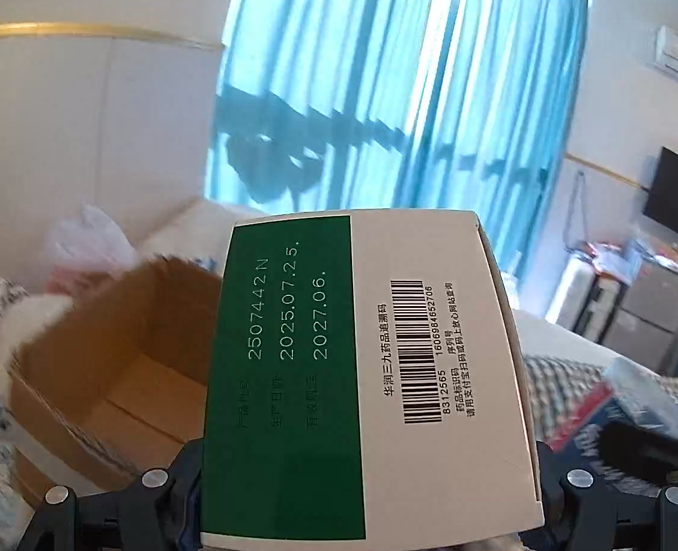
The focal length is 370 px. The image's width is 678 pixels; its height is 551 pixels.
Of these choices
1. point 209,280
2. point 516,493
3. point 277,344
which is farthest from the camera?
point 209,280

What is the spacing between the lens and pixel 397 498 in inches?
2.63

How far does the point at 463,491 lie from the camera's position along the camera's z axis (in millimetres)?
66

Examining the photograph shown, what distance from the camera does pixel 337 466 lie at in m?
0.072

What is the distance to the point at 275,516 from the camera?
0.217 feet

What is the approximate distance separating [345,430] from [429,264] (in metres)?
0.050

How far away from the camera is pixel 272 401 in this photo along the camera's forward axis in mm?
81

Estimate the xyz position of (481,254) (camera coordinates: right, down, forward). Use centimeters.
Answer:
(4.1, -0.7, 10.2)

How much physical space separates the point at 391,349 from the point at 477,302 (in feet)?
0.087

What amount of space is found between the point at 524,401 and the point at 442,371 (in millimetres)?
22

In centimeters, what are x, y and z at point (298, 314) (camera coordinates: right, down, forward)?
(-1.0, 1.0, 9.4)

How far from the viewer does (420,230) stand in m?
0.107

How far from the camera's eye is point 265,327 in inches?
3.65

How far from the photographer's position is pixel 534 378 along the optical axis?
1.551 ft

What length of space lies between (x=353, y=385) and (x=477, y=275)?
0.046 metres

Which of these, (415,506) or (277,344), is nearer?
(415,506)

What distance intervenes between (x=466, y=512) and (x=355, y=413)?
3.4cm

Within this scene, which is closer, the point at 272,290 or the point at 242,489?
the point at 242,489

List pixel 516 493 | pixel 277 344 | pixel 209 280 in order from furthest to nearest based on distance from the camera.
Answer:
pixel 209 280 → pixel 277 344 → pixel 516 493

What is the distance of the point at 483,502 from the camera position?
0.210ft

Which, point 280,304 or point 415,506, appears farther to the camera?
point 280,304

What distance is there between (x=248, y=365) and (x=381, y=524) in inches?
1.89

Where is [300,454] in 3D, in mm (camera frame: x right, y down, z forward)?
(-9, 39, 74)
